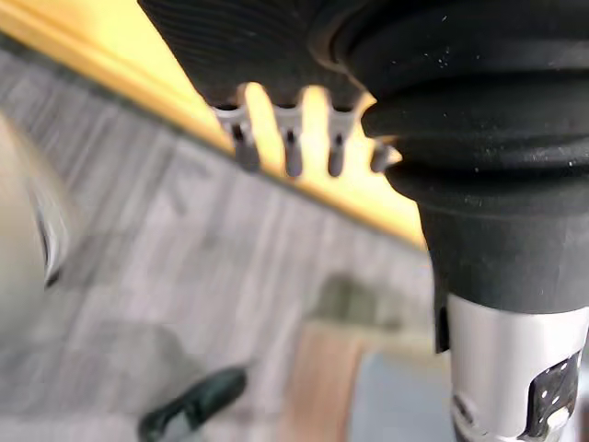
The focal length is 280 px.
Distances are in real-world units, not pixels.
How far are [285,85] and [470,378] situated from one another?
0.116m

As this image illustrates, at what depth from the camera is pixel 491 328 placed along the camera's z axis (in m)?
0.074

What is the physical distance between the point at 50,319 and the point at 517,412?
554 millimetres

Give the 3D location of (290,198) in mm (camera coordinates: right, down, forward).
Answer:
(-25, -77, 643)

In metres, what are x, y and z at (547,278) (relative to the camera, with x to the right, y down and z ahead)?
(0.057, 0.011, 0.064)

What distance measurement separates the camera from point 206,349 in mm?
528

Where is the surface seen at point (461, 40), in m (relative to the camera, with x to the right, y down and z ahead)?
(0.029, -0.034, 0.049)

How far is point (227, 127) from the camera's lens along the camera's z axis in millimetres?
140

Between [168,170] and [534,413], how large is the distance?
552 mm

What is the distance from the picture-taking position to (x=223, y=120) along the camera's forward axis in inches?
5.25

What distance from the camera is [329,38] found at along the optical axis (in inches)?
2.70

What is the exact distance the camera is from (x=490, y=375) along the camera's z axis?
0.259 feet

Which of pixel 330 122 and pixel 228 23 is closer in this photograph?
pixel 228 23

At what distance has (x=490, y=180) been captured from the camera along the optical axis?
6.1cm

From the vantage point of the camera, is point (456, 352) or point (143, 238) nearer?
point (456, 352)

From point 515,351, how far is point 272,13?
0.107 meters

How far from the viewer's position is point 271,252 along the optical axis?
0.607 meters

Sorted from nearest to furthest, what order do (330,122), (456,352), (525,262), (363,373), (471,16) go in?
(471,16)
(525,262)
(456,352)
(330,122)
(363,373)

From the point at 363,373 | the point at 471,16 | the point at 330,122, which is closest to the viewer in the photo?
the point at 471,16

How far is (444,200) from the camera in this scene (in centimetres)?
6.9

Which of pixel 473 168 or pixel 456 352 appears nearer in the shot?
pixel 473 168

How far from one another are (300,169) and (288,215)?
17.90 inches

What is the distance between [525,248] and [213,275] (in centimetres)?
52.9
